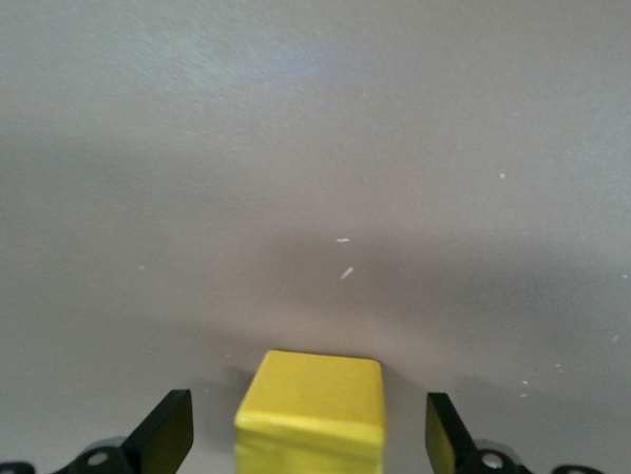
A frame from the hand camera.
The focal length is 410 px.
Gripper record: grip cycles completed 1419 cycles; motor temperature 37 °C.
1. In this image, how far are the gripper's fingertips from the block located at <309, 422> in inches?
1.2 inches
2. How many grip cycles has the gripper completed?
The gripper has completed 1419 cycles.
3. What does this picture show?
A yellow block sits between two open black gripper fingers, over a plain greyish surface with a few small pale specks.
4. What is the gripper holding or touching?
Nothing, as far as can be seen
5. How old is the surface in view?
The photo doesn't show how old the surface is.
